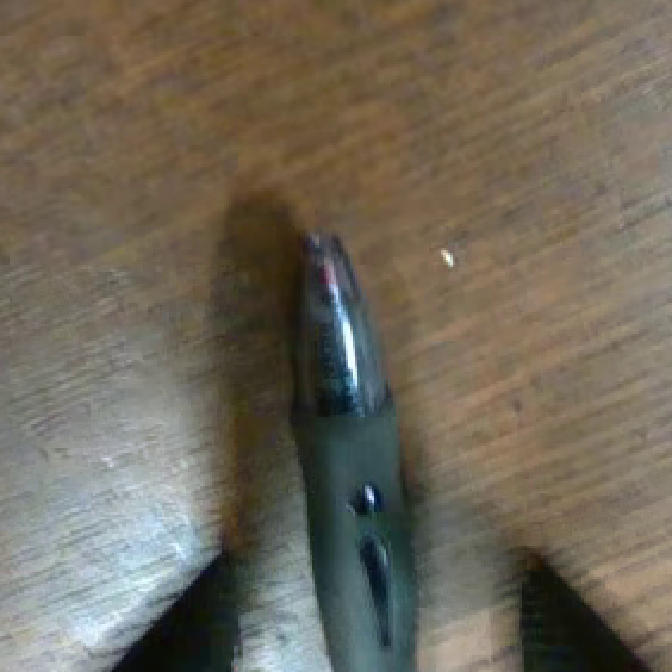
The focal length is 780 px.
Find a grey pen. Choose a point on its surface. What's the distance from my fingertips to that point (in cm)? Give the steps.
Where the fingertips would meet: at (385, 588), depth: about 9.5 cm
Grey pen: at (346, 411), depth: about 8.0 cm
Ahead = object depth - fingertip depth = 8.0 - 9.5 = -1.5 cm
Right of the fingertips: about -0.4 cm
Down from the fingertips: about -2.4 cm
Total distance = sqrt(ahead^2 + right^2 + down^2) = sqrt((-1.5)^2 + (-0.4)^2 + (-2.4)^2) = 2.9 cm
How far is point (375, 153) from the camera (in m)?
0.075
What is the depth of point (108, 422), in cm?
8.7
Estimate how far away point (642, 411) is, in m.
0.090
